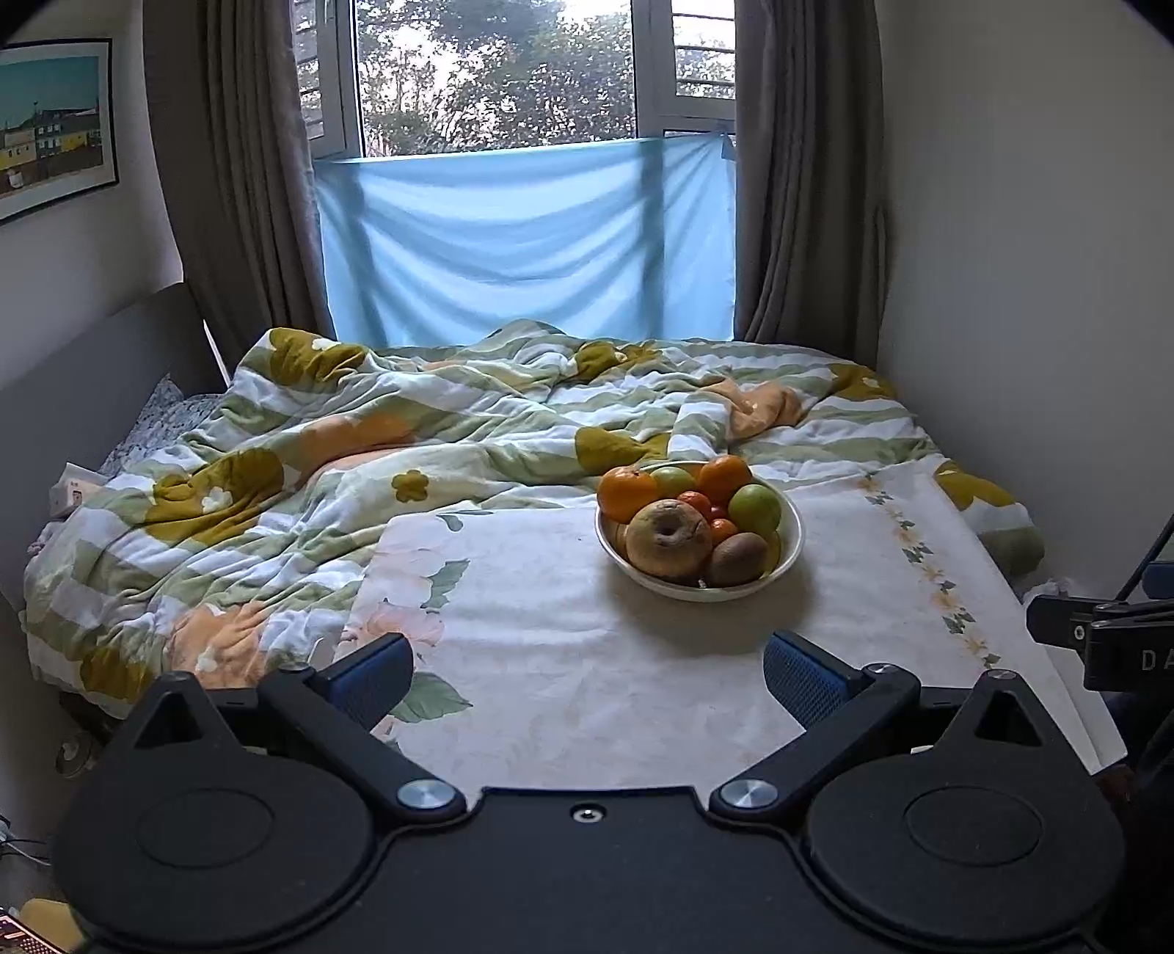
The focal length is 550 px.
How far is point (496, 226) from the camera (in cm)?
147.5
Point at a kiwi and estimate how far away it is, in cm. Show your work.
Pixel: (739, 558)
Edge pixels: (736, 533), (736, 585)
Size in pixels = 585 − 533 = 52 px
Real size ≈ 4.3 cm
Depth = focal length × real size ÷ size in pixels = 550 × 4.3 ÷ 52 = 45.5 cm
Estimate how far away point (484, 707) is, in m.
0.39
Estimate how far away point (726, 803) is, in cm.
6.0
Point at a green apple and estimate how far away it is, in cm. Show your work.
Pixel: (756, 508)
Edge pixels: (730, 501), (781, 516)
Size in pixels = √((781 − 730)² + (516 − 501)²) = 53 px
Real size ≈ 5.1 cm
Depth = focal length × real size ÷ size in pixels = 550 × 5.1 ÷ 53 = 52.9 cm
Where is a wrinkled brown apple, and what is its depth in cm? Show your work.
Pixel: (666, 538)
Edge pixels: (630, 522), (707, 556)
Size in pixels = √((707 − 630)² + (556 − 522)²) = 84 px
Real size ≈ 7.0 cm
Depth = focal length × real size ÷ size in pixels = 550 × 7.0 ÷ 84 = 45.8 cm
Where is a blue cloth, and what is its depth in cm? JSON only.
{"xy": [596, 240], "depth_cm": 151.5}
